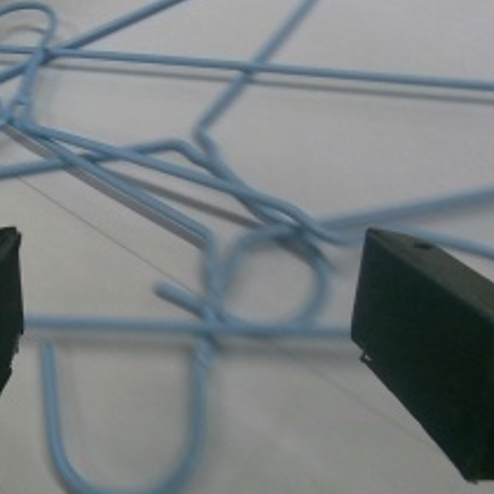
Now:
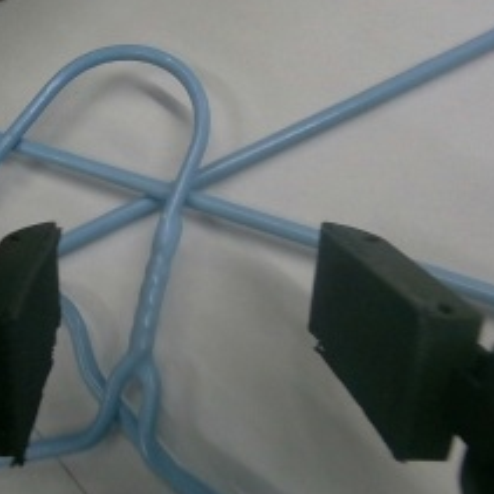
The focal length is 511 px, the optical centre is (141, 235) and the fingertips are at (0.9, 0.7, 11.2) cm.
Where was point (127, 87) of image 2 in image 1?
[26, 29]
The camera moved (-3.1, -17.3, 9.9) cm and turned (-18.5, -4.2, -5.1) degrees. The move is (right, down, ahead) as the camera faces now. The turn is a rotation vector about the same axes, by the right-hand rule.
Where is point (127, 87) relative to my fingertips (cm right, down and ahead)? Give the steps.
Match in image 1: (26, 29)
Lens distortion: small
With the camera's turn undone = (26, 29) rotated by (18.5, 4.2, 5.1) degrees = (75, -206)
Disparity in y = -206 - 87 = -293 px
Pixels from centre = -206 - 235 = -441 px
Depth = (focal length * move down - pixels from centre * move ahead) / disparity = (511 * (-17.3) - (-441) * 9.9) / (-293) = (-8840.3 - (-4365.9)) / (-293) = -4474.4 / (-293) = 15.3 cm
Right of the camera = (x - centre x) * depth / focal length = (127 - 141) * 15.3 / 511 = -0.4 cm
Down from the camera = (y - centre y) * depth / focal length = (87 - 235) * 15.3 / 511 = -4.4 cm
Offset = (right, down, depth) - fingertips = (-0.4, -4.4, 15.3) - (0.9, 0.7, 11.2) = (-1.3, -5.1, 4.1) cm
Would the fingertips close on that exact spot? no
